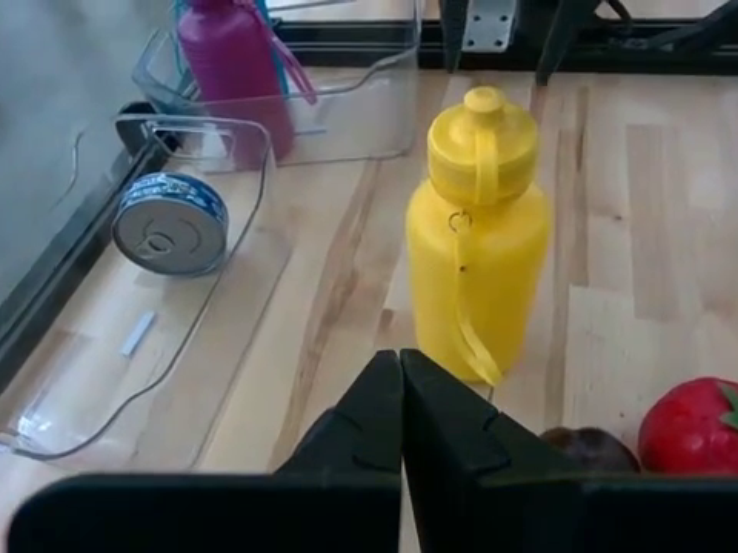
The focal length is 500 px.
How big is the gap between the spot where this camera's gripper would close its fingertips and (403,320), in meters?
0.261

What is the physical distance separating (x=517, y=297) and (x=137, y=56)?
9.250 feet

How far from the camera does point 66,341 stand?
39.4 cm

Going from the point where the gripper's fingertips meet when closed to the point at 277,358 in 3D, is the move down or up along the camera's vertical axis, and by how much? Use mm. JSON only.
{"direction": "down", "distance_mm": 40}

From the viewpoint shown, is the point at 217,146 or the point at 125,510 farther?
the point at 217,146

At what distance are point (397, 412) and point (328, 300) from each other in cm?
31.6

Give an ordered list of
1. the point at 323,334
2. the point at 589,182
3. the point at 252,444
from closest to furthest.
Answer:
the point at 252,444
the point at 323,334
the point at 589,182

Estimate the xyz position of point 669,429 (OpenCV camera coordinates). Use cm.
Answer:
(15.4, 7.8, 25.6)

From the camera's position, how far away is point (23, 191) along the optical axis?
6.386 feet

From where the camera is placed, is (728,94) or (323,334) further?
(728,94)

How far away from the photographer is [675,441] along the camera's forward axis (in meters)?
0.251

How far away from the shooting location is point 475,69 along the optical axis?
1.798 feet

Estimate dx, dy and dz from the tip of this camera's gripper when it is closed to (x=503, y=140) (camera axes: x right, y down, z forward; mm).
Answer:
(47, -75, 92)

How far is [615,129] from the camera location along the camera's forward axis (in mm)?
466

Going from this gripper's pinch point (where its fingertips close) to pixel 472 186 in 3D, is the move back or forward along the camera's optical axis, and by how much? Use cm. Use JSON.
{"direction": "forward", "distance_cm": 9.7}

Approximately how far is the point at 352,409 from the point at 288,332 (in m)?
0.307

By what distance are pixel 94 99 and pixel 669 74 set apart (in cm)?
249.0

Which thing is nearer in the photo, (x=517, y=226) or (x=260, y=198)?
(x=517, y=226)

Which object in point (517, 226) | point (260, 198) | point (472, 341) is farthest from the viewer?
point (260, 198)

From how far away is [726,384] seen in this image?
25.9cm

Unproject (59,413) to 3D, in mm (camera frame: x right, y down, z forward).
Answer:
(-227, 101, 355)

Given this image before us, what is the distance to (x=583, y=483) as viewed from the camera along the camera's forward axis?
0.125 ft

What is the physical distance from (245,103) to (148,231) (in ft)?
0.471

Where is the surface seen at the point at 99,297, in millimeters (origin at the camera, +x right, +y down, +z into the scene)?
(-231, 18, 418)

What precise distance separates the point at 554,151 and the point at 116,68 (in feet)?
8.658

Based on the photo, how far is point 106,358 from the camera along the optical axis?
1.247 ft

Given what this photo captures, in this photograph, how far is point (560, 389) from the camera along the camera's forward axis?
0.324 meters
